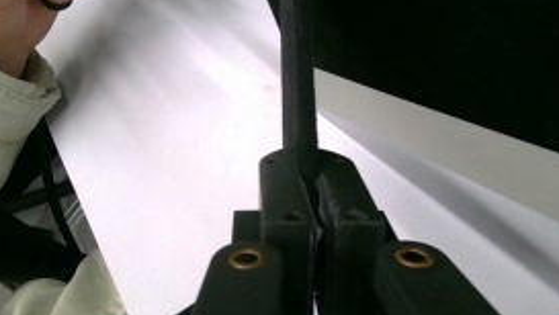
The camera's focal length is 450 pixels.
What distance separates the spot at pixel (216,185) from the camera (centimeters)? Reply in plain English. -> Maybe 26.8 cm.
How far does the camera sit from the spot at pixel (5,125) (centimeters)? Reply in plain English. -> Roughly 36.5 cm from the viewpoint.
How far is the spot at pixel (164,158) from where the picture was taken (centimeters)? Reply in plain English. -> About 30.1 cm from the camera.
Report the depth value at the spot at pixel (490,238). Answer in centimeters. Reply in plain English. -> I'd estimate 17.9 cm.
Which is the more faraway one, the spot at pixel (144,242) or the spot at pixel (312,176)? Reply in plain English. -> The spot at pixel (144,242) is more distant.
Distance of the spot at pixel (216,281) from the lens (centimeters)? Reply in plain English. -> 6.5 cm or so.
